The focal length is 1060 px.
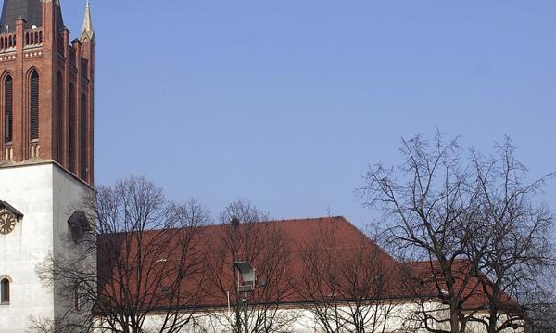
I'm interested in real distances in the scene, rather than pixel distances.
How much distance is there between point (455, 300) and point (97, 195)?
80.4 feet

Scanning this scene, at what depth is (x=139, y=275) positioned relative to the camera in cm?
4784

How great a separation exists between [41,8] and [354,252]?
67.5 feet

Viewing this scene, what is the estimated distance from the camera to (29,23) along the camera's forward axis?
5396cm

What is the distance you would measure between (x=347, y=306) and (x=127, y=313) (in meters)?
9.79

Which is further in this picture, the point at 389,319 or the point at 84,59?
the point at 84,59

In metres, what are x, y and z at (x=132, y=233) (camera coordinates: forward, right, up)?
(49.39, -6.76, -3.11)

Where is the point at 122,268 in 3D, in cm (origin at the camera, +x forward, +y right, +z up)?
(4899, -718, -472)

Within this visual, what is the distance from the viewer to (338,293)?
45958 millimetres

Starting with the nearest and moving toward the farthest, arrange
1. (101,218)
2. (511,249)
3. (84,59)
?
(511,249), (101,218), (84,59)

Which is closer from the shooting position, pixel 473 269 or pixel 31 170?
pixel 473 269

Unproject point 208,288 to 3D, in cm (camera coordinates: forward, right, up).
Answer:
(5170, -341, -591)

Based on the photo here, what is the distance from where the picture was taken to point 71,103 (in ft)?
183

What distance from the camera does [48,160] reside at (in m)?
51.3

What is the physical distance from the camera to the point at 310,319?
163 feet

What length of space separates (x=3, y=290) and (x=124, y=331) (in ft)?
28.4

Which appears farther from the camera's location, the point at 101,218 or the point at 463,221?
the point at 101,218

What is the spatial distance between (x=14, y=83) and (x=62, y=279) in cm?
1035

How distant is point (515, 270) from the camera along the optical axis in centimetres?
2984

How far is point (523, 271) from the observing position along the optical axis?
98.0 feet

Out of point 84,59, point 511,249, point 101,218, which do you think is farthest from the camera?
point 84,59

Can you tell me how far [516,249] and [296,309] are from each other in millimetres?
22072

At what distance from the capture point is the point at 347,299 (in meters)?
43.6
